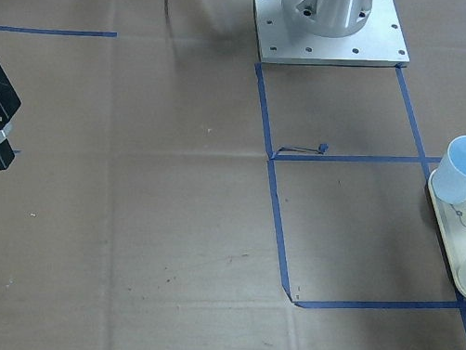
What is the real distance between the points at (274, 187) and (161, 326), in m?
0.273
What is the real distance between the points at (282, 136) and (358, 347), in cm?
34.0
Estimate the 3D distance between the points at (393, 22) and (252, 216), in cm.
47.4
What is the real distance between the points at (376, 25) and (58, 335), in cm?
74.9
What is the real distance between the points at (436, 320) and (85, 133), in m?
0.565
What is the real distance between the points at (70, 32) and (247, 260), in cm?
49.8
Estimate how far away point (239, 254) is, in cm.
90.2
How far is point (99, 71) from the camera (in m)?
1.044
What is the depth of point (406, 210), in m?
0.947
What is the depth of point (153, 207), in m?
0.932
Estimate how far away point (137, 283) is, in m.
0.870
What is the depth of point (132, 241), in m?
0.900
